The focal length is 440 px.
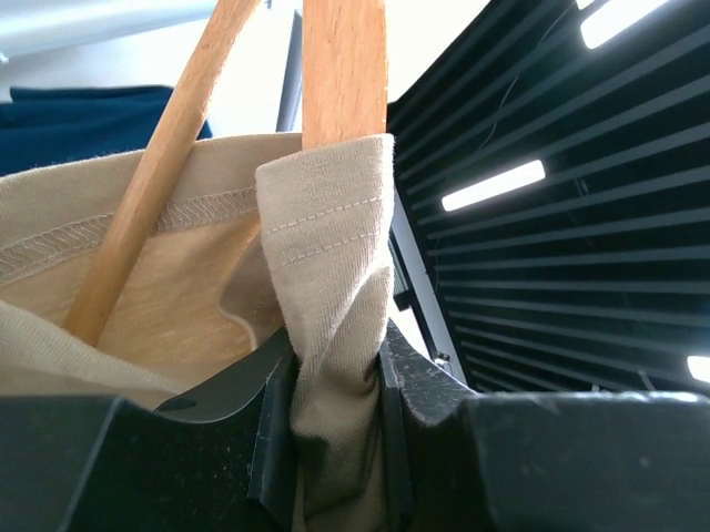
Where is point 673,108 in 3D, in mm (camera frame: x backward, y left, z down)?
(-1714, -1261, -656)

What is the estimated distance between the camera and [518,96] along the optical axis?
2.42 m

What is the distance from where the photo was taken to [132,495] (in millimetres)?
38

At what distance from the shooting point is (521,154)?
2572mm

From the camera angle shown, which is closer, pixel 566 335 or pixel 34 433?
pixel 34 433

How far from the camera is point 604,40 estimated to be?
1.86 metres

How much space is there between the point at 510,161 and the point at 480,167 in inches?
11.84

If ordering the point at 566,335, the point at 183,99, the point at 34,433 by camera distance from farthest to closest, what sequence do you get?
the point at 566,335
the point at 183,99
the point at 34,433

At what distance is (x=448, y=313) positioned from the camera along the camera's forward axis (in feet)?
14.05

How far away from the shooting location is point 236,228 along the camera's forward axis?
0.14m

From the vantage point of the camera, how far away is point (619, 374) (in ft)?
8.45

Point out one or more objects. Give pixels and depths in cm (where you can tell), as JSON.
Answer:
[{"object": "t-shirt", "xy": [333, 333], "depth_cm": 9.7}, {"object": "wooden hanger", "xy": [338, 67]}]

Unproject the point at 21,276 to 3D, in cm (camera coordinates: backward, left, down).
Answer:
(-13.0, 10.2, 0.1)

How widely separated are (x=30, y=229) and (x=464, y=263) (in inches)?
144.22

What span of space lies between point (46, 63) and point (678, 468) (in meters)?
0.82

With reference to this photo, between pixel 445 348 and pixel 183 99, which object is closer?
pixel 183 99

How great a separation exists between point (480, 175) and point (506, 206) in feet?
0.95

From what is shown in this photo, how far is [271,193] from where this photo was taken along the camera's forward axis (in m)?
0.10
